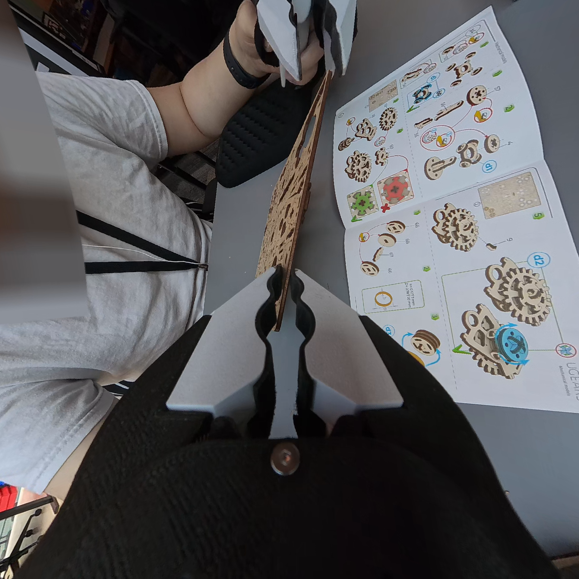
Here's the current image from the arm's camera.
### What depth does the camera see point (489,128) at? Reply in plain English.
I'd say 169 millimetres.

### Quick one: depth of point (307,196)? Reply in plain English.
The camera is 150 millimetres from point (307,196).

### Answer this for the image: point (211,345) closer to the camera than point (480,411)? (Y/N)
Y

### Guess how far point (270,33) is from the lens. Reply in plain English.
177 millimetres from the camera.

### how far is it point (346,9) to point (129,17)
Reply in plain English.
Roughly 2599 millimetres in a straight line.

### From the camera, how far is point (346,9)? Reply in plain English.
Close to 171 millimetres.

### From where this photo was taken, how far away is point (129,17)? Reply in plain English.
Its depth is about 1719 millimetres.

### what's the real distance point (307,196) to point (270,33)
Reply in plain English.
Straight line: 134 millimetres.

